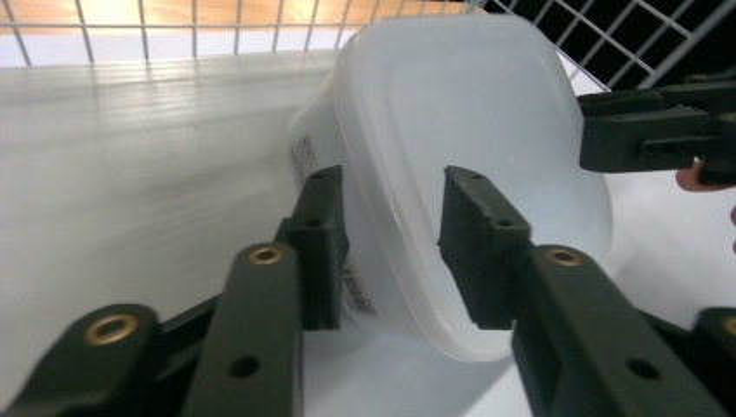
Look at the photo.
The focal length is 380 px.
* **depth order the point at (4, 245) vs the point at (190, 138) - farther:** point at (190, 138)
* **depth order the point at (129, 66) vs the point at (707, 141) - farther:** point at (129, 66)
* **depth order the point at (115, 79) vs the point at (82, 134) - farther:** point at (115, 79)
* **depth reading for the point at (124, 244) (cm):** 13.8
